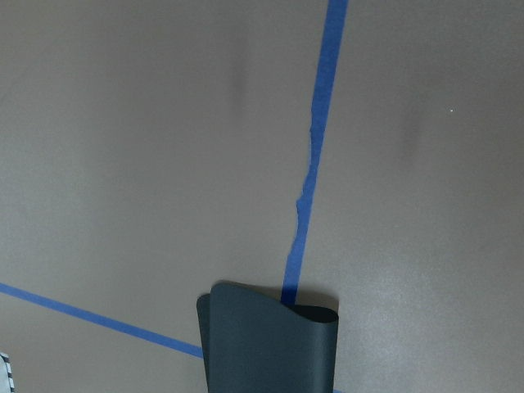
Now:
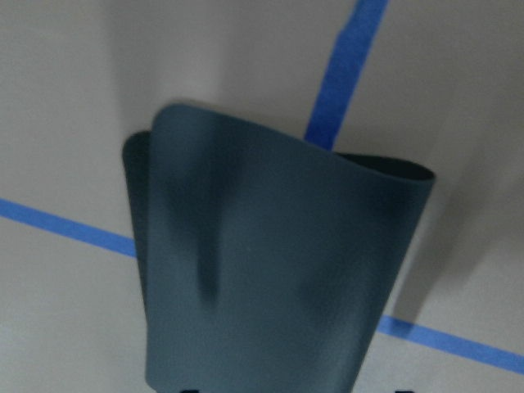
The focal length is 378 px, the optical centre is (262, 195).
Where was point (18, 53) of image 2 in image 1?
[151, 260]
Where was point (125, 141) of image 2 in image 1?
[198, 299]
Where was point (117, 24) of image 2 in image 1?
[195, 251]
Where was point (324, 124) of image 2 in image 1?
[289, 291]
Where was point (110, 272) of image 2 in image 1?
[188, 366]
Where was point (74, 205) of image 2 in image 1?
[171, 329]
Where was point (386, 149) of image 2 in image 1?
[319, 302]
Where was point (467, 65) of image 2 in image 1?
[345, 268]
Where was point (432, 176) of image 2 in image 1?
[337, 317]
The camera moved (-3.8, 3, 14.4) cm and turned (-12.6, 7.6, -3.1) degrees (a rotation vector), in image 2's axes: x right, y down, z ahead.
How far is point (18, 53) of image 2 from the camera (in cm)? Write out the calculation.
Same point in image 1: (151, 260)
Lens distortion: small
Corrected for the turn = (151, 260) rotated by (12.6, -7.6, 3.1) degrees = (94, 170)
Shift in y = 170 - 53 = 117 px
Pixels from centre = 170 - 195 = -25 px
Depth = (focal length × move down - pixels from centre × move ahead) / shift = (378 × 3 - (-25) × 14.4) / 117 = (1134 - (-360)) / 117 = 1494 / 117 = 12.8 cm
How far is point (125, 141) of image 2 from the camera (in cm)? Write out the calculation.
Same point in image 1: (198, 299)
Lens distortion: small
Corrected for the turn = (198, 299) rotated by (12.6, -7.6, 3.1) degrees = (145, 210)
Shift in y = 210 - 141 = 69 px
Pixels from centre = 210 - 195 = 15 px
Depth = (focal length × move down - pixels from centre × move ahead) / shift = (378 × 3 - 15 × 14.4) / 69 = (1134 - 216) / 69 = 918 / 69 = 13.3 cm
